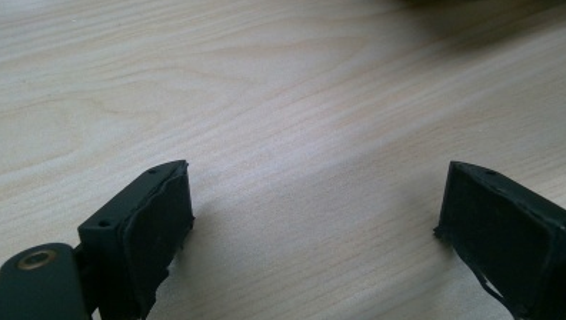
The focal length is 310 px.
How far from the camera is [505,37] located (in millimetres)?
142

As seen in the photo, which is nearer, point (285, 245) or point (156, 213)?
point (156, 213)

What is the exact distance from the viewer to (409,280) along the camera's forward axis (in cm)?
9.6

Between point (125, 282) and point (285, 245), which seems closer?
point (125, 282)

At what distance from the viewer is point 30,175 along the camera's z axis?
0.114m

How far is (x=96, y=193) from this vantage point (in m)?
0.110

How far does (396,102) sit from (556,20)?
0.320ft

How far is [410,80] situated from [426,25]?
0.037 metres

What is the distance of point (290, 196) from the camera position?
0.109m

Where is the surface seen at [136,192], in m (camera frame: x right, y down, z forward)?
(-0.034, 0.008, 0.073)

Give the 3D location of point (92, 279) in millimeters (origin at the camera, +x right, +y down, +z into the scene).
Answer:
(-37, 23, 60)

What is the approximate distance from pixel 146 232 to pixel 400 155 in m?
0.090

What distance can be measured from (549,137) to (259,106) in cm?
11.4

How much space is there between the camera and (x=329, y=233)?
103mm

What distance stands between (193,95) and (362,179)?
0.250 ft

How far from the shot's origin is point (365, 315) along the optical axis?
91mm

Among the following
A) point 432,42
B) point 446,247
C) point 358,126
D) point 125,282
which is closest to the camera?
point 125,282

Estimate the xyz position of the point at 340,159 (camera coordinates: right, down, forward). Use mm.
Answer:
(21, 0, 115)

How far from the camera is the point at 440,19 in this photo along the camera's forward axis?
14.9 centimetres

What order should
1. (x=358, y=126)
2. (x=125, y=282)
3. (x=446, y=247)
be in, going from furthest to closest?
(x=358, y=126), (x=446, y=247), (x=125, y=282)

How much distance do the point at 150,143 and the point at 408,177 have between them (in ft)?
0.318

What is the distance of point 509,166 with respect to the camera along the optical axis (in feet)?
0.368

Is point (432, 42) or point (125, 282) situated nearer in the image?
point (125, 282)
